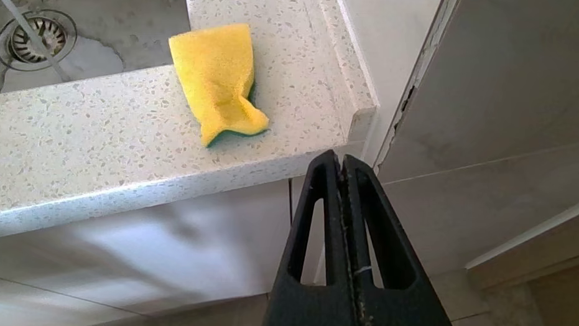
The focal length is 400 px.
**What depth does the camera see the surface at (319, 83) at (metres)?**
~0.286 m

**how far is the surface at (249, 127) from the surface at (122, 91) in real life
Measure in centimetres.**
~10.3 cm

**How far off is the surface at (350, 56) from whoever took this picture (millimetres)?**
~283 mm

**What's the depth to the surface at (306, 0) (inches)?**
~12.7 in

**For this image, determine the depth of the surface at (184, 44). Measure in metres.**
~0.291 m

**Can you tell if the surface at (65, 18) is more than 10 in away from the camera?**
Yes

